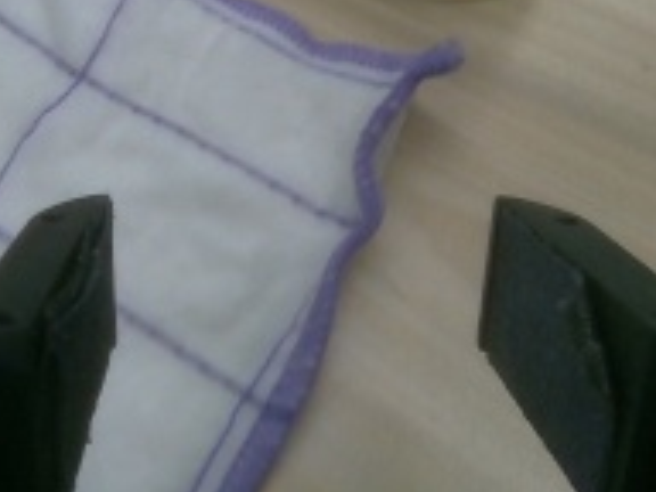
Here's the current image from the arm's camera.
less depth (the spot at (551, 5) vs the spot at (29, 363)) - the spot at (29, 363)
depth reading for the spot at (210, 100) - 185 mm
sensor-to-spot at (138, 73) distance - 187 mm
